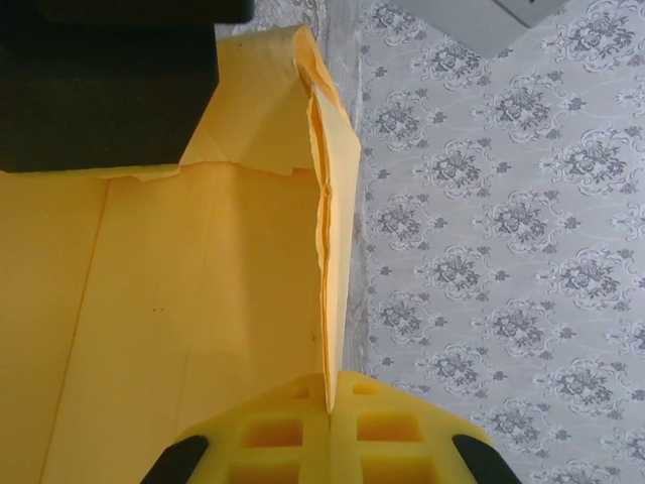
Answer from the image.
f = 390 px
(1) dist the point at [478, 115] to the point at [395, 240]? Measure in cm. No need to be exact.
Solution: about 16cm
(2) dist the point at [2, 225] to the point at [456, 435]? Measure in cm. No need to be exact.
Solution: about 12cm
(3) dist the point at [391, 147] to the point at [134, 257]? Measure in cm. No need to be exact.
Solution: about 38cm
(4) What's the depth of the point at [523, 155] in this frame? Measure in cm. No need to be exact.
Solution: about 40cm
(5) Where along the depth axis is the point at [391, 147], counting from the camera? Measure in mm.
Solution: about 454mm
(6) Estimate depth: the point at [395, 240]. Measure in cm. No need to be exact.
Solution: about 47cm
